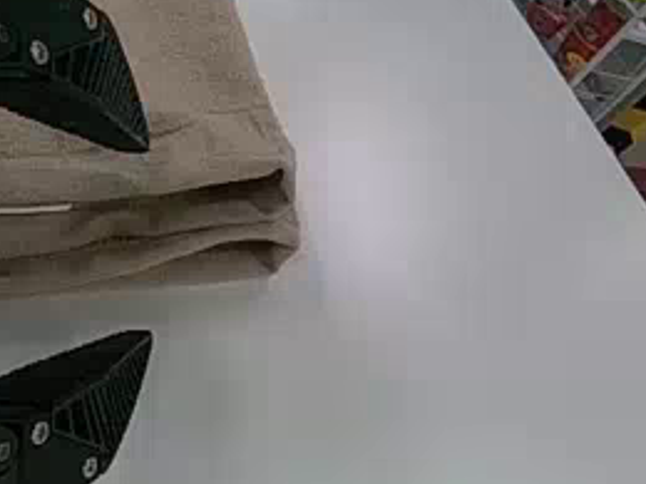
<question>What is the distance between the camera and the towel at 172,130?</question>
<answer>23.1 centimetres.</answer>
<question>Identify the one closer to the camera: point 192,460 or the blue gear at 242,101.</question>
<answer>Not in this picture.</answer>
